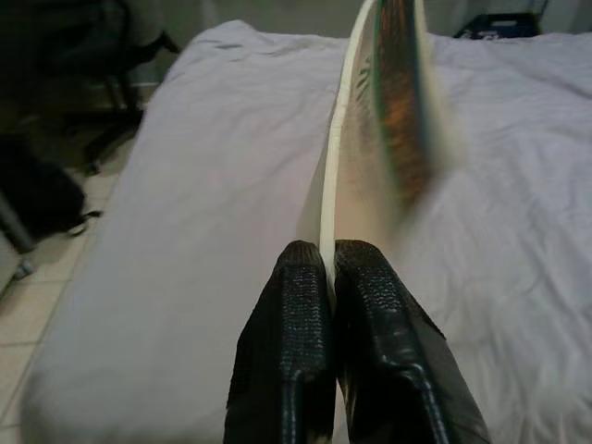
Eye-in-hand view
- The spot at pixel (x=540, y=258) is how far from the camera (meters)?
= 0.450
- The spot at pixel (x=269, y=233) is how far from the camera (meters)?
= 0.474
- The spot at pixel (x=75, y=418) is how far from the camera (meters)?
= 0.326
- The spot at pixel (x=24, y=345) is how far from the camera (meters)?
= 0.921
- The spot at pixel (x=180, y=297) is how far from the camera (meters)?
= 0.402
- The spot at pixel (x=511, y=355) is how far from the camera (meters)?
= 0.358
